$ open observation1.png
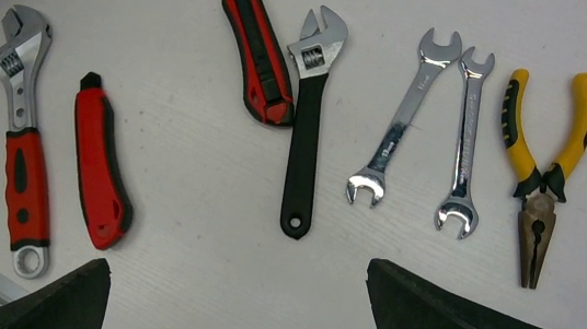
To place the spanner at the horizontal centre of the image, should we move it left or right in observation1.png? left
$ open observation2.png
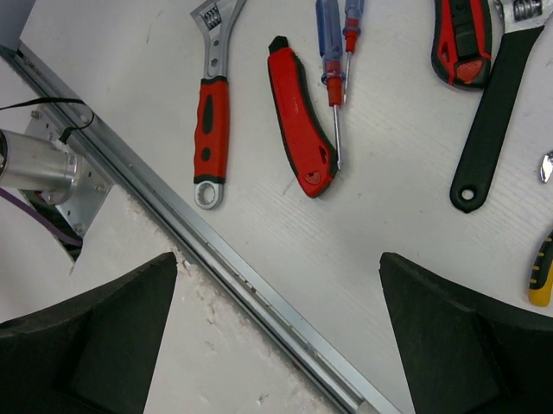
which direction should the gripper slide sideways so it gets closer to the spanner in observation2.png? right
